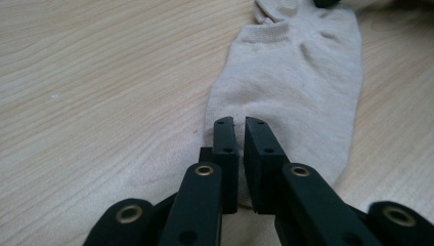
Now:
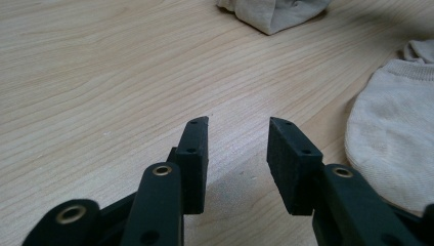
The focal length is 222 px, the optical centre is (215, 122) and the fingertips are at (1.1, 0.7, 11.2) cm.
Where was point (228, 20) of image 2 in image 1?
out of view
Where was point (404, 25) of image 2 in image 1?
out of view
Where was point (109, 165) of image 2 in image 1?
[56, 127]
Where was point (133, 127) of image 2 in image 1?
[84, 89]
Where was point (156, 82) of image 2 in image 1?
[111, 43]
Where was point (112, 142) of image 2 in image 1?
[60, 105]
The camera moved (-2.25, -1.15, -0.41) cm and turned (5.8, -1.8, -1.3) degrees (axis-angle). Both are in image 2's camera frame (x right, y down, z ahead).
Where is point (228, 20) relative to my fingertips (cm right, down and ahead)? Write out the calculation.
Match in image 1: out of view, so can't triangulate
Depth: about 22.3 cm
Right of the camera = (x - centre x) * depth / focal length = (228 - 215) * 22.3 / 222 = 1.3 cm
Down from the camera = (y - centre y) * depth / focal length = (20 - 122) * 22.3 / 222 = -10.2 cm
From the fingertips = (right, down, depth) - fingertips = (1.3, -10.2, 22.3) - (1.1, 0.7, 11.2) = (0.2, -10.9, 11.1) cm
Is that point where the fingertips would close? no
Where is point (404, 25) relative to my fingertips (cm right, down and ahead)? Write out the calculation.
Match in image 1: out of view, so can't triangulate
Depth: about 22.5 cm
Right of the camera: about 19.3 cm
Down from the camera: about -10.0 cm
From the fingertips = (right, down, depth) - fingertips = (19.3, -10.0, 22.5) - (1.1, 0.7, 11.2) = (18.2, -10.7, 11.3) cm
Is that point where the fingertips would close? no
